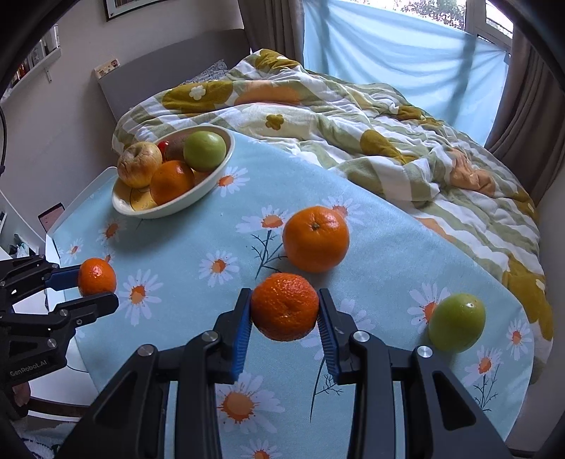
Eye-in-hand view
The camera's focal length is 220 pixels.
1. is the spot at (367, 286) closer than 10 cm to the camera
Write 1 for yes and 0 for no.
0
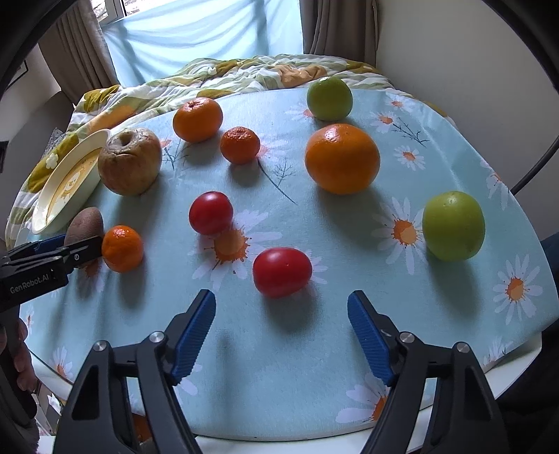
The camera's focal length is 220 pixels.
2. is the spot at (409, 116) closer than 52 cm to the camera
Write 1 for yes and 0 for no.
1
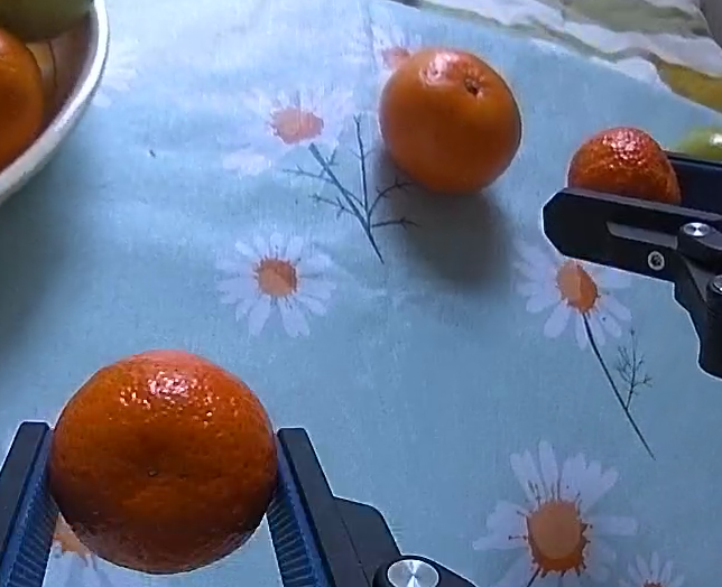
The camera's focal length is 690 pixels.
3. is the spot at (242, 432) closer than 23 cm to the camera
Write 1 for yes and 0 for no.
1
